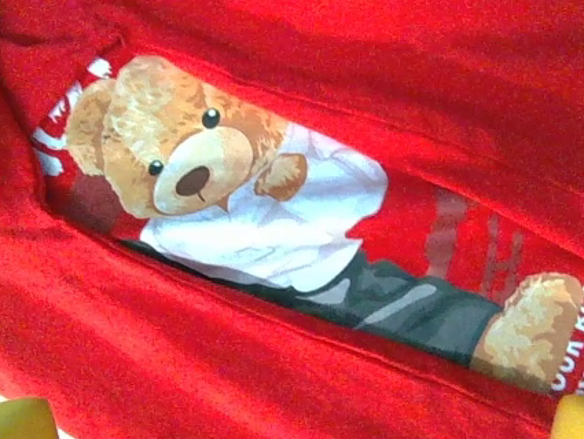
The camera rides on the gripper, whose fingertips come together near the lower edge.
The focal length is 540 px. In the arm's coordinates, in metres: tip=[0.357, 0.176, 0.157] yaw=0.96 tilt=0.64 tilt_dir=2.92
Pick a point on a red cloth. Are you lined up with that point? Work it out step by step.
Red cloth: at (569, 106)
Spot straight below the gripper: (391, 349)
Gap right in the image ≈ 0.074 m
Gap up in the image ≈ 0.096 m
Image right, in the arm's axes = (cos(yaw), sin(yaw)) = (cos(0.96), sin(0.96)) = (0.574, 0.819)
Image up, in the arm's axes = (-sin(yaw), cos(yaw)) = (-0.819, 0.574)
Move = gap right · image right + gap up · image up = 0.074 · (0.574, 0.819) + 0.096 · (-0.819, 0.574) = (-0.036, 0.116) m
New position = tip + move = (0.357, 0.176) + (-0.036, 0.116) = (0.321, 0.292) m
Distance to move = √((-0.036)² + 0.116²) = 0.121 m
Lined up (within 0.02 m)? 0.121 ≥ 0.02, so no
